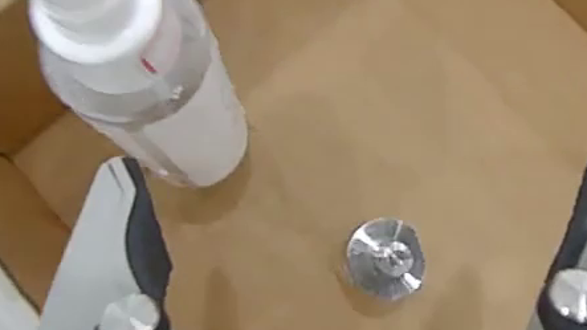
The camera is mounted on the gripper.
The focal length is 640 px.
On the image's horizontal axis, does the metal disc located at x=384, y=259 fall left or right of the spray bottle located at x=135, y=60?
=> right
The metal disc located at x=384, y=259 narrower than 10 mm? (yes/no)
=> no
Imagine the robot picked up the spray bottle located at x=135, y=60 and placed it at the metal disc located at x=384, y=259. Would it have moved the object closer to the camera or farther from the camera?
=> farther
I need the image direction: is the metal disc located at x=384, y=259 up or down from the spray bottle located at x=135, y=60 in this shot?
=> down
